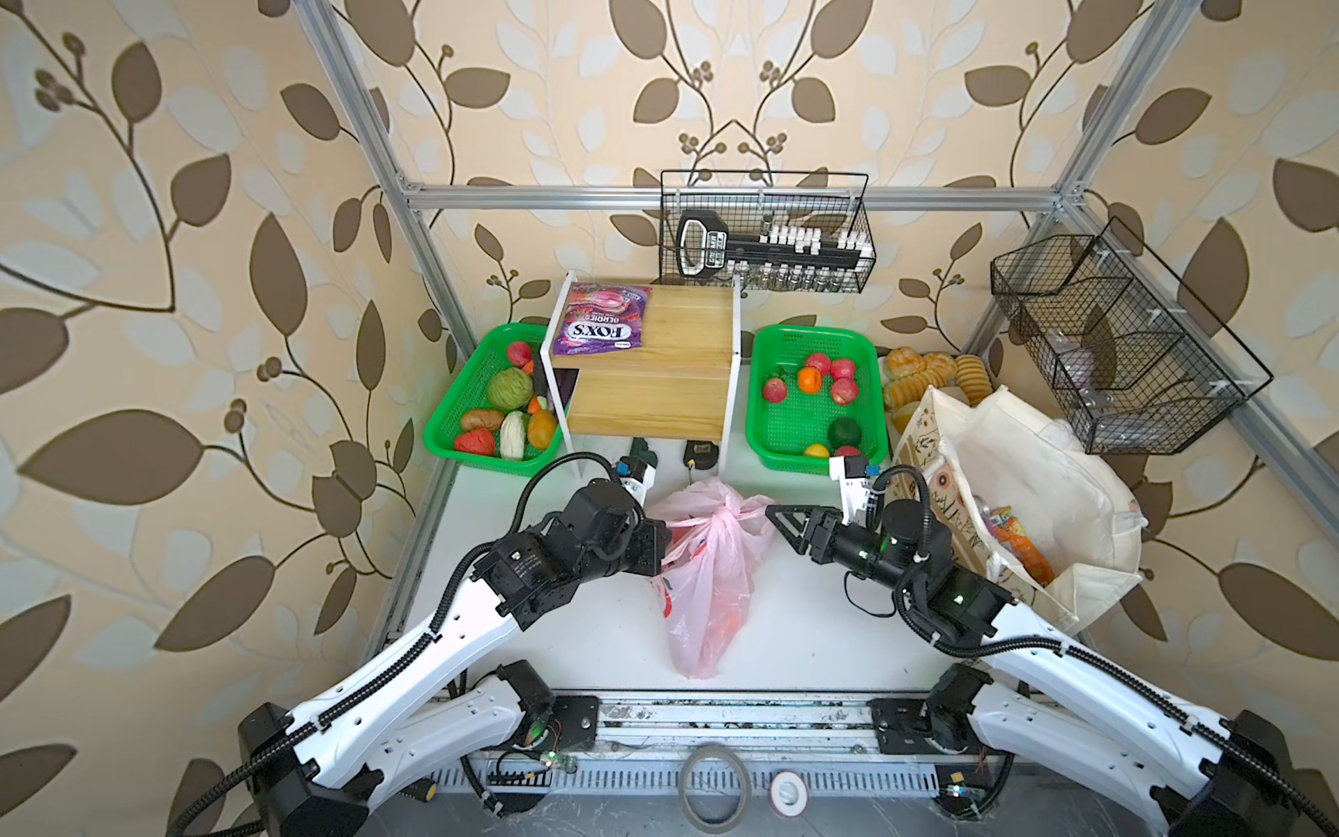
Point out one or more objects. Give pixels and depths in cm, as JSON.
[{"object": "grey tape roll", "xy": [724, 748], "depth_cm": 74.5}, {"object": "green cabbage", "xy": [510, 388], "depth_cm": 105.8}, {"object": "green avocado", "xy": [841, 432], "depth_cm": 102.8}, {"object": "left green vegetable basket", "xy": [500, 415], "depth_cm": 106.7}, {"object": "red strawberry", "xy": [472, 441], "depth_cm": 99.7}]
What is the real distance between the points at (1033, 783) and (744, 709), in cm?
40.1
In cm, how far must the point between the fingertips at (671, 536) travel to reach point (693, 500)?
6.9
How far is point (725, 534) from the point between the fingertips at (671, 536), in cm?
8.7
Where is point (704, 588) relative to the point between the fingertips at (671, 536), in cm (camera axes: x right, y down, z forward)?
4.6, 6.1, -4.3
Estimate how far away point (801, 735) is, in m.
0.745
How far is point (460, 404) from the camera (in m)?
1.060
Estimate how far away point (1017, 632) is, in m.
0.521
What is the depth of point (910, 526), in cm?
56.3
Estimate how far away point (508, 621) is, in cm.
47.7
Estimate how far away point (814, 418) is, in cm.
111.9
